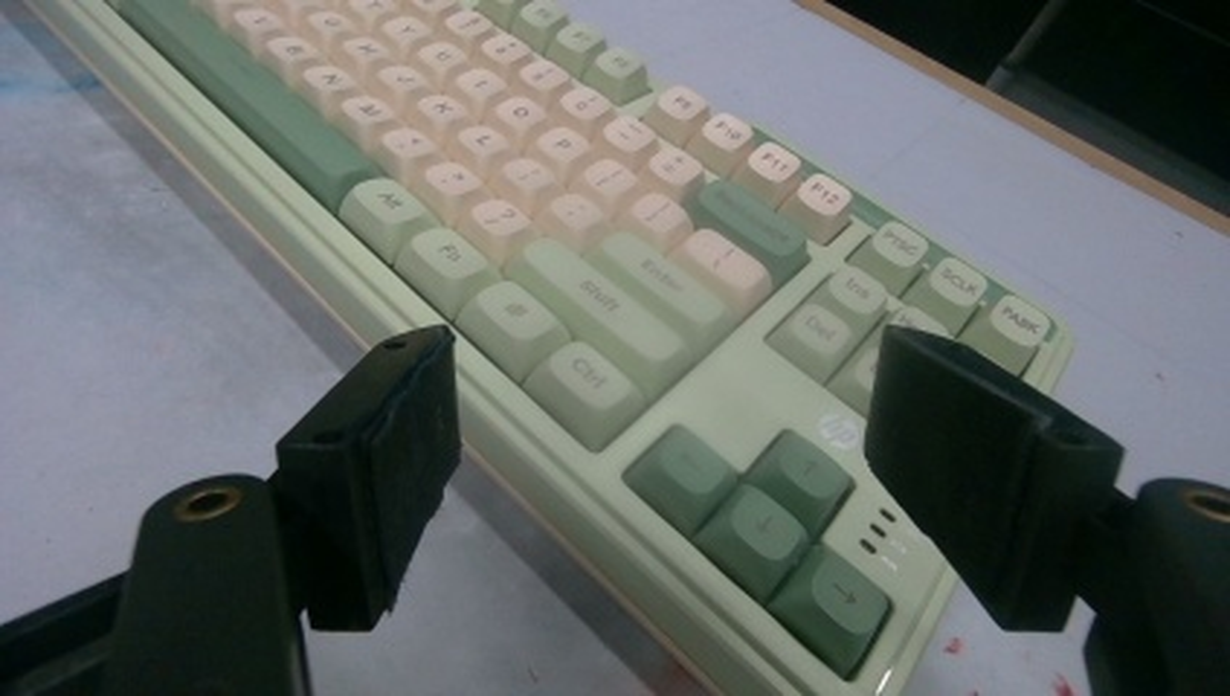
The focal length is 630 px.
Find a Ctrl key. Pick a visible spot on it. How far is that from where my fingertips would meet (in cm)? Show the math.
Where the fingertips would meet: at (663, 385), depth ≈ 11.2 cm
Ctrl key: at (578, 384), depth ≈ 13.7 cm
Forward = object depth − fingertip depth = 13.7 − 11.2 = 2.5 cm
Right of the fingertips ≈ -1.6 cm
Down from the fingertips ≈ 0.1 cm
Total distance = √(forward² + right² + down²) = √(2.5² + (-1.6)² + 0.1²) = 3.0 cm
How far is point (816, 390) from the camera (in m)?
0.157
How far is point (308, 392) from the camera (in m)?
0.153
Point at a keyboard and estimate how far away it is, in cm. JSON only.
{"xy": [497, 187], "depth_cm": 17.7}
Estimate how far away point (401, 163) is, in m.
0.171
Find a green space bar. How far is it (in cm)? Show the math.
Position in the image: (242, 85)
Opposite edges: (223, 112), (264, 66)
Span in pixels = √((264 − 223)² + (112 − 66)²) = 62 px
True span ≈ 1.8 cm
Distance = focal length × true span ÷ span in pixels = 630 × 1.8 ÷ 62 = 18.3 cm
